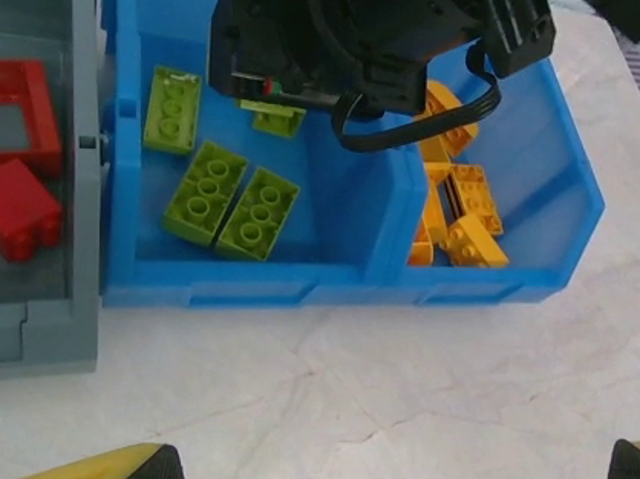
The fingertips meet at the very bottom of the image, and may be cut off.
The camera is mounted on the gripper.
the grey bin at pixel (2, 329) horizontal offset from tool tip (cm) ... left: 17
lateral correction for the blue bin at pixel (355, 280) ... left
end effector to the blue bin at pixel (355, 280) axial (cm) ... 25
jaw tips to the grey bin at pixel (2, 329) forward along the gripper's axis (cm) ... 15
